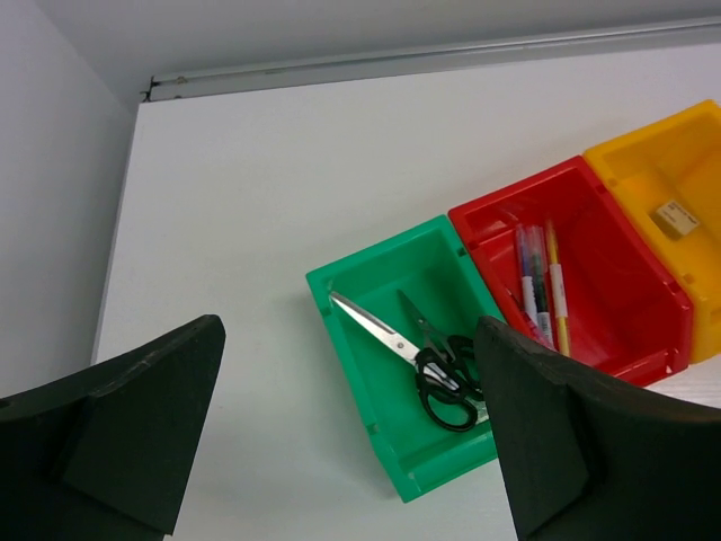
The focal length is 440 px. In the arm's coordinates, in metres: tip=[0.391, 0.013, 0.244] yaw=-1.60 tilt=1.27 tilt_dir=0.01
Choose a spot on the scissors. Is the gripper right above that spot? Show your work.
Scissors: at (444, 378)
Going straight down, the gripper lands at: (386, 400)
Error right in the picture ≈ 0.046 m
Error up in the picture ≈ 0.014 m
Picture right, in the arm's axes = (cos(yaw), sin(yaw)) = (cos(-1.60), sin(-1.60)) = (-0.029, -1.000)
Picture up, in the arm's axes = (-sin(yaw), cos(yaw)) = (1.000, -0.029)
Move = error right × picture right + error up × picture up = 0.046 × (-0.029, -1.000) + 0.014 × (1.000, -0.029) = (0.013, -0.046) m
Target = tip + move = (0.391, 0.013) + (0.013, -0.046) = (0.404, -0.033) m
Length of the move = √(0.013² + (-0.046)²) = 0.048 m
Lined up (within 0.02 m)? 0.048 ≥ 0.02, so no
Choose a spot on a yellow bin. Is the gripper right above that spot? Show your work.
Yellow bin: at (659, 169)
Going straight down, the gripper lands at: (386, 400)
Error right in the picture ≈ 0.252 m
Error up in the picture ≈ 0.198 m
Picture right, in the arm's axes = (cos(yaw), sin(yaw)) = (cos(-1.60), sin(-1.60)) = (-0.029, -1.000)
Picture up, in the arm's axes = (-sin(yaw), cos(yaw)) = (1.000, -0.029)
Move = error right × picture right + error up × picture up = 0.252 × (-0.029, -1.000) + 0.198 × (1.000, -0.029) = (0.191, -0.258) m
Target = tip + move = (0.391, 0.013) + (0.191, -0.258) = (0.582, -0.245) m
Length of the move = √(0.191² + (-0.258)²) = 0.321 m
Lined up (within 0.02 m)? 0.321 ≥ 0.02, so no
